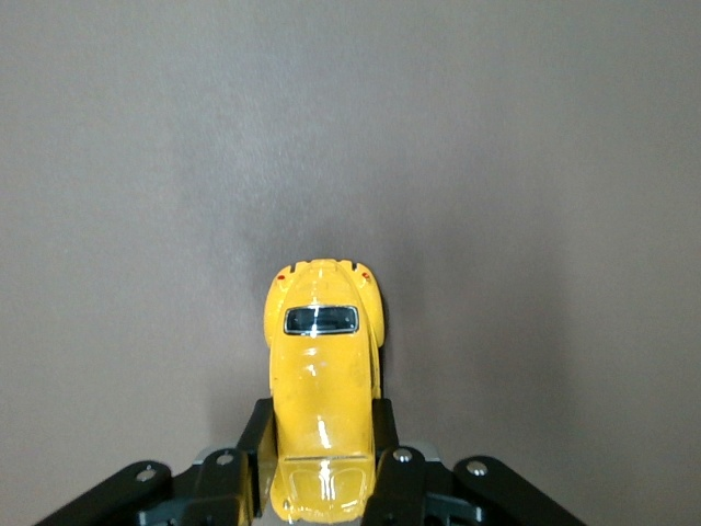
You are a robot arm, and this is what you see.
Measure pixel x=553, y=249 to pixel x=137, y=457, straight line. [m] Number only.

0.201

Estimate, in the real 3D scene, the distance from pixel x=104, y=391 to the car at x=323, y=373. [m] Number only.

0.106

